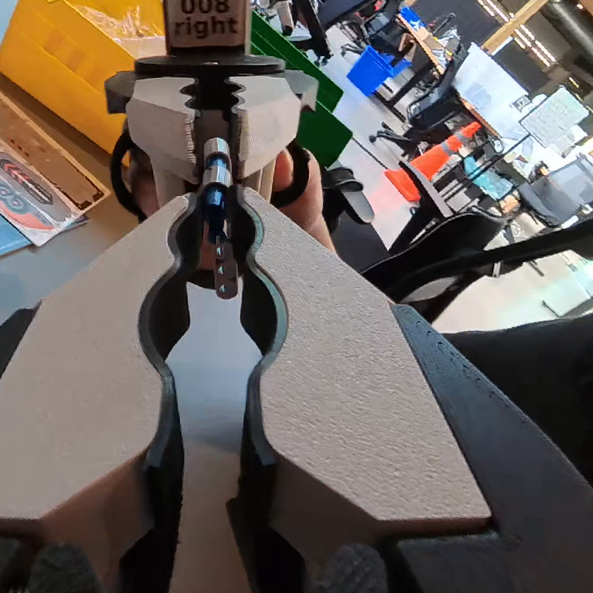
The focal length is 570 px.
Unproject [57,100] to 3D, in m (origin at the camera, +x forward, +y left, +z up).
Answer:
(0.516, 0.234, 0.193)

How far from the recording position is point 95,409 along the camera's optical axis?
0.076 metres

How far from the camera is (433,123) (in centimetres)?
477.1

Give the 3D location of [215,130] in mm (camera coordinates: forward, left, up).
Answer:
(169, 25, 52)

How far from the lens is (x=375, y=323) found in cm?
9.5

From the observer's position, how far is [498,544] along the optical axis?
0.068 m

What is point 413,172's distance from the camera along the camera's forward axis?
165.5cm

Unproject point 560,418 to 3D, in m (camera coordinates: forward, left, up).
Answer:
(0.424, -0.174, -0.079)

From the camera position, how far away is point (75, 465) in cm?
6.9

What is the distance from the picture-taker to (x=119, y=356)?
0.084m

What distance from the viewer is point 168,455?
76 millimetres

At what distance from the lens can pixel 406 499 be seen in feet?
0.232

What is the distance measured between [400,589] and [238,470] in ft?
1.258
